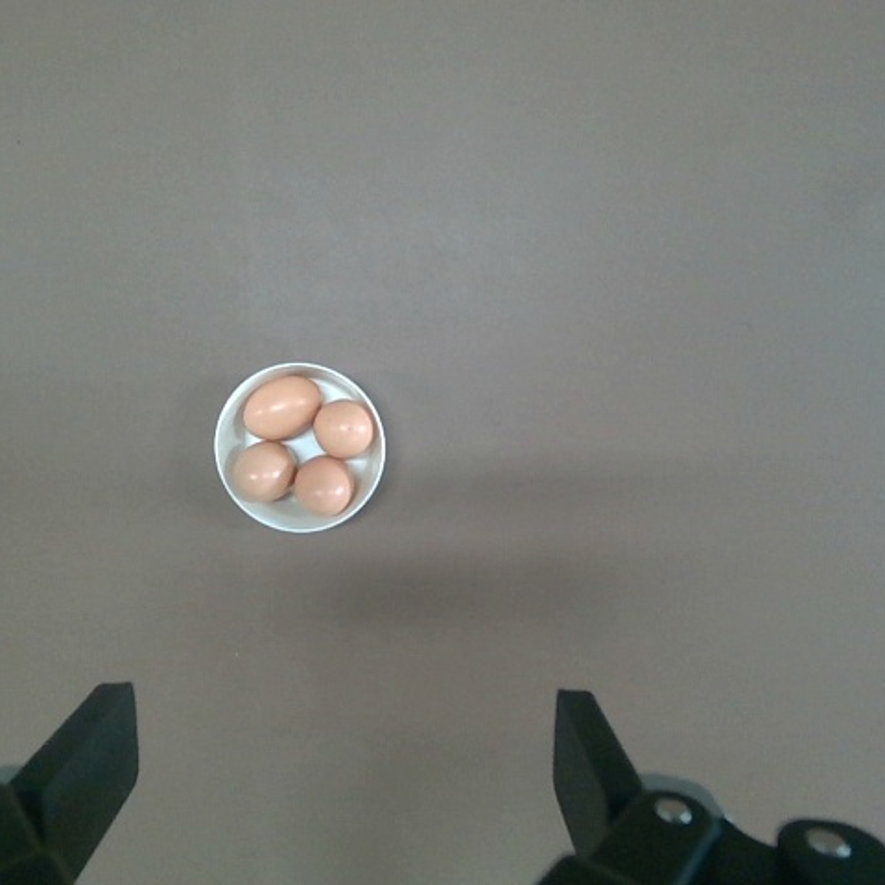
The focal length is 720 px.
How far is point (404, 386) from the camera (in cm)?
53.7
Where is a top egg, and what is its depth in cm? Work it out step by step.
Location: (281, 406)
Edge pixels: (266, 437), (297, 376)
Apparent size = √((297 − 266)² + (437 − 376)²) = 68 px
True size ≈ 4.8 cm
Depth = focal length × true size ÷ apparent size = 720 × 4.8 ÷ 68 = 50.8 cm
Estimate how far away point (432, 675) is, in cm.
56.6
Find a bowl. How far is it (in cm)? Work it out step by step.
Location: (281, 515)
Edge pixels: (214, 448), (384, 448)
Apparent size = 384 − 214 = 170 px
True size ≈ 12.1 cm
Depth = focal length × true size ÷ apparent size = 720 × 12.1 ÷ 170 = 51.2 cm
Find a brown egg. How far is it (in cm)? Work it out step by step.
Location: (343, 424)
Edge pixels: (314, 429), (373, 429)
Apparent size = 373 − 314 = 59 px
True size ≈ 4.2 cm
Depth = focal length × true size ÷ apparent size = 720 × 4.2 ÷ 59 = 51.3 cm
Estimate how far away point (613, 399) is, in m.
0.54
